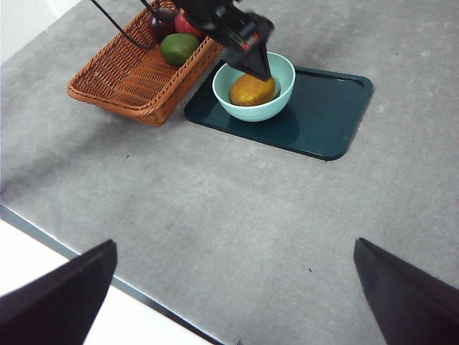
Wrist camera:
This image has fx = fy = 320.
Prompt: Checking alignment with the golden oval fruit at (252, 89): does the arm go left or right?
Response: Right.

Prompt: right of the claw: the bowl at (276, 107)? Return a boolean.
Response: True

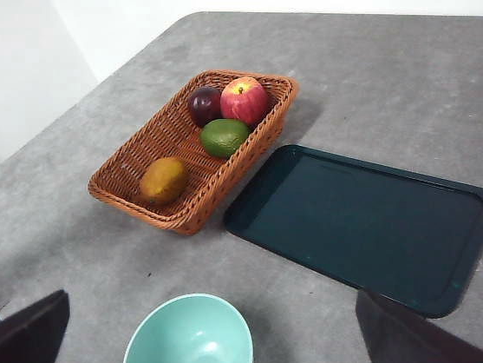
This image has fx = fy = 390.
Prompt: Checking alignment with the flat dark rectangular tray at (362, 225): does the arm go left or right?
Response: Right.

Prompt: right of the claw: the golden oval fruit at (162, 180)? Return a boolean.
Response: False

